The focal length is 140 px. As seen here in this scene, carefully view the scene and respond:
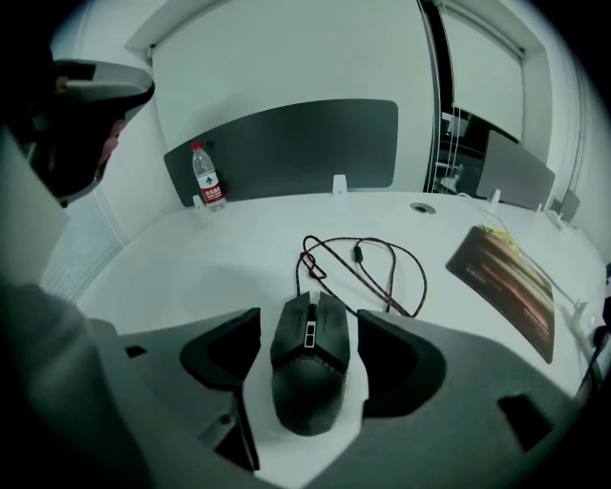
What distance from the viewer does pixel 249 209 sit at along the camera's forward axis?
1.291ft

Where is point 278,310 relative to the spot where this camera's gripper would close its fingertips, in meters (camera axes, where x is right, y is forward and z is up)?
(-0.024, 0.042, -0.024)

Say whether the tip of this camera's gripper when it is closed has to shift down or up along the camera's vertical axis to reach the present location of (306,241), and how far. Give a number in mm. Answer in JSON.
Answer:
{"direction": "up", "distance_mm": 54}

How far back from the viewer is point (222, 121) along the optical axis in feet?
1.413

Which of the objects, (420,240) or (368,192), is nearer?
(420,240)

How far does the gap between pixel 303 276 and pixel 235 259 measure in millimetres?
124

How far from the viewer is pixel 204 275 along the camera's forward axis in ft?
0.657

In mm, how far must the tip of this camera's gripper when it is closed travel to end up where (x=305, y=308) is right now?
9

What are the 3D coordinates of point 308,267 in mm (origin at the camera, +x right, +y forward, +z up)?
(3, 185, -34)

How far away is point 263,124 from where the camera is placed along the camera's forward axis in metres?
0.308

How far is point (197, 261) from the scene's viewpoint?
231 millimetres

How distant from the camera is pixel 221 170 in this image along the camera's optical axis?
1.316 feet

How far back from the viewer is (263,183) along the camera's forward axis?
1.385 feet

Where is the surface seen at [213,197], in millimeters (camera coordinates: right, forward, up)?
(-292, 394, 139)

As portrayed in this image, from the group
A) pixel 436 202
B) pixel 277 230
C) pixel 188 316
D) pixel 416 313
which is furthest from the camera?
pixel 436 202

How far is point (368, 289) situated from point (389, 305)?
30 millimetres

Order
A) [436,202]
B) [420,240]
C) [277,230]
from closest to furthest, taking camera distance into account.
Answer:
[420,240] < [277,230] < [436,202]

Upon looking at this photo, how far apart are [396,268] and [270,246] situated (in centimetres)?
19.7

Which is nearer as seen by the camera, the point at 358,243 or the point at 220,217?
the point at 358,243

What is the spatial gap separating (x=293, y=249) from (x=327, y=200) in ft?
0.681

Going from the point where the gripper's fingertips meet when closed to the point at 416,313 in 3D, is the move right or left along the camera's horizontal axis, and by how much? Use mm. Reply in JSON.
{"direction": "right", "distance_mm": 121}

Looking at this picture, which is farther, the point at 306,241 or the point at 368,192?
the point at 368,192

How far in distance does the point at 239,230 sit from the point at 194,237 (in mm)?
134

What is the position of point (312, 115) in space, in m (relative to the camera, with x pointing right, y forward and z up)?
(0.015, 0.285, 0.310)

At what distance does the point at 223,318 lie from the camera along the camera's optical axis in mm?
61

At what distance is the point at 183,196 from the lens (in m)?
0.472

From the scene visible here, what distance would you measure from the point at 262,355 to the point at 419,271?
21.1cm
